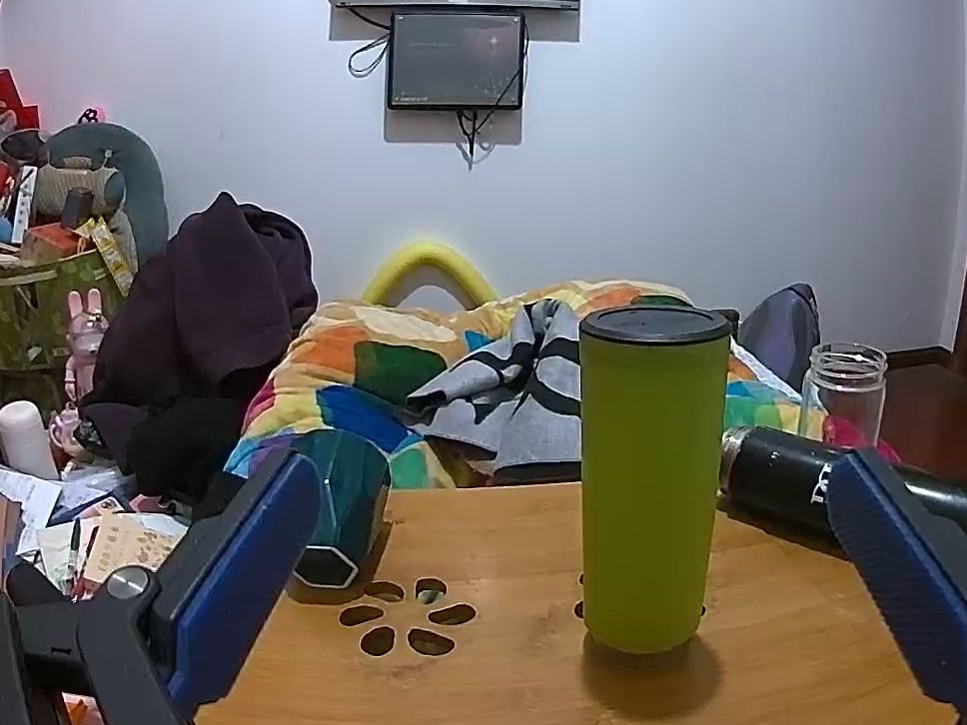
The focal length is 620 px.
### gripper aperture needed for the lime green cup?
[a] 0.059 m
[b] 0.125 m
a

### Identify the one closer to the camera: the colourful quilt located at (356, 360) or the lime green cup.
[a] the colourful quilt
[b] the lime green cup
b

